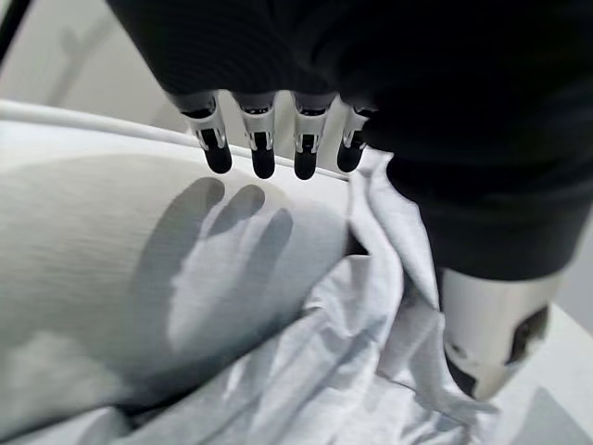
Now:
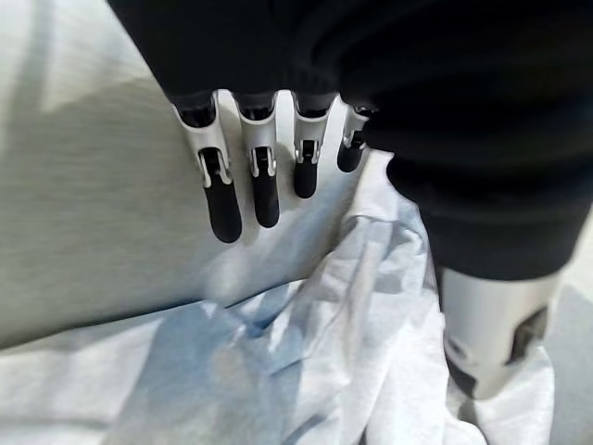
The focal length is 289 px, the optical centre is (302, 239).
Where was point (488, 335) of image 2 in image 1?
on the gripper
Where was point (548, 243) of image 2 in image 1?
on the gripper
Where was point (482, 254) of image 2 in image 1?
on the gripper
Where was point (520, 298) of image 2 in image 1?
on the gripper
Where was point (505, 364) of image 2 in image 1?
on the gripper
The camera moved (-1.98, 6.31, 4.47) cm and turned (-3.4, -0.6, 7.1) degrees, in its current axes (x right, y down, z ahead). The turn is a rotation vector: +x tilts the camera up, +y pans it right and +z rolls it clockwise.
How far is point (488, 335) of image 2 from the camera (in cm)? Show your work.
Same point in image 1: it moves with the camera, so can't triangulate
Depth by eye ~ 6.9 cm
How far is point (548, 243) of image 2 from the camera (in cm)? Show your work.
Same point in image 1: it moves with the camera, so can't triangulate
Depth by eye ~ 5.5 cm
